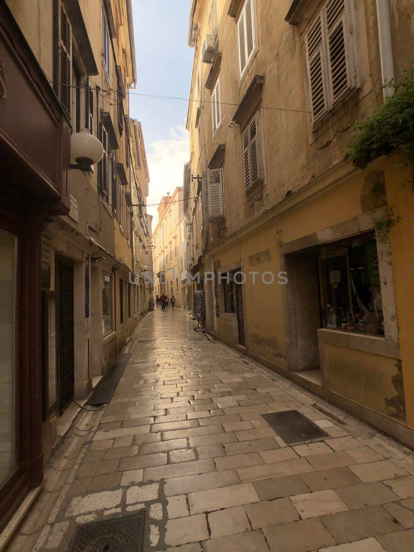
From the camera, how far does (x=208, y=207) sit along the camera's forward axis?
451 inches

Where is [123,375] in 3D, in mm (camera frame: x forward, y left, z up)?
(7270, 2002, -2399)

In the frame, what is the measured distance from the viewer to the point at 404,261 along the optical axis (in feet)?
11.5

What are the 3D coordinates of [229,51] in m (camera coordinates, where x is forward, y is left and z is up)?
(9.89, -0.74, 7.32)

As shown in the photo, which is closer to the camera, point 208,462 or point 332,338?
point 208,462

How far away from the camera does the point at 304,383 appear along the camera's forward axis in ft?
18.6

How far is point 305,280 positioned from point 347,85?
344 cm

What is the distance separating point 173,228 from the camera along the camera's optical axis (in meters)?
38.8

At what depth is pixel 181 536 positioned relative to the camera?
7.66 feet

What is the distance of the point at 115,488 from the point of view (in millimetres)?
2945

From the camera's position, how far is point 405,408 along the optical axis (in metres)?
3.47

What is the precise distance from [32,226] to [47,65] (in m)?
2.34

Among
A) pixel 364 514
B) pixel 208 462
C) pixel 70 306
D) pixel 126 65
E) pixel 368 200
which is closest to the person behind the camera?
pixel 364 514

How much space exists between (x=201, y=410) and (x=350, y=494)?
2.53 metres

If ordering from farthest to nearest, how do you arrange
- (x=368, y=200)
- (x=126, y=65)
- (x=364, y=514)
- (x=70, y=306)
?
(x=126, y=65) → (x=70, y=306) → (x=368, y=200) → (x=364, y=514)

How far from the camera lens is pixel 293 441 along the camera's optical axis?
3752 mm

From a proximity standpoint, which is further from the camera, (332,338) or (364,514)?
(332,338)

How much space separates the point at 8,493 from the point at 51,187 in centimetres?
266

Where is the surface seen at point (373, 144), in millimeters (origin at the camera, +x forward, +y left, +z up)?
(3277, -1803, 1426)

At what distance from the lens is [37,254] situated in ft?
10.2

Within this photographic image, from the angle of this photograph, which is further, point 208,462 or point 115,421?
point 115,421

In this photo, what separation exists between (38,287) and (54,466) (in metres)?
2.02

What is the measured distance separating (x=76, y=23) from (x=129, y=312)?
1115 centimetres
